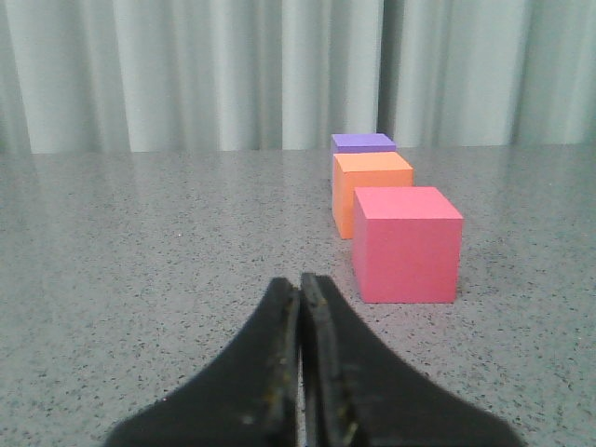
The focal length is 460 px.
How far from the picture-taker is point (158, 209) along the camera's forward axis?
470 mm

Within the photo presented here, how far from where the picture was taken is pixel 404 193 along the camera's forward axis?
32.7 centimetres

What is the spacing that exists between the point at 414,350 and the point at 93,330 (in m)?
0.190

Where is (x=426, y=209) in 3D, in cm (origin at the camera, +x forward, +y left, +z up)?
(29.7, -8.3, -0.4)

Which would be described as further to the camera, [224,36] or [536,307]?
[224,36]

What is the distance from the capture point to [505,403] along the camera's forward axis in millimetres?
221

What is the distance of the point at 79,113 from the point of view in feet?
2.297

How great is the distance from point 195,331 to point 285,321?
199mm

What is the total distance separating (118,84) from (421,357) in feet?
1.998

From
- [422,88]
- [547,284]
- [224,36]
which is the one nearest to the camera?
[547,284]

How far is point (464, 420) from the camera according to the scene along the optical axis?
0.197ft

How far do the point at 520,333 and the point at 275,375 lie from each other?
0.245 metres

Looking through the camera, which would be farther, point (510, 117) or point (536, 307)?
point (510, 117)

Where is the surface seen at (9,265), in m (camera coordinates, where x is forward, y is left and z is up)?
(0.357, 0.224, -0.049)

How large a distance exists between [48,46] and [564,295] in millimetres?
694

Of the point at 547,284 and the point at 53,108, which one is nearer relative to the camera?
the point at 547,284

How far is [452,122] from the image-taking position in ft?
2.427

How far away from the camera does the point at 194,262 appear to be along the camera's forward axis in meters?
0.359

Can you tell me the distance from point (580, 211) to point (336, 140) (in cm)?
25.2

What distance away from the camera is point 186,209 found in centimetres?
47.2

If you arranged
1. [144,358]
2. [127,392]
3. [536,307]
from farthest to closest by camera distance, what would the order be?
1. [536,307]
2. [144,358]
3. [127,392]

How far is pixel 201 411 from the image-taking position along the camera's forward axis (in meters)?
0.061

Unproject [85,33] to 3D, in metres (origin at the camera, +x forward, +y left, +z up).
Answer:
(0.670, 0.311, 0.246)
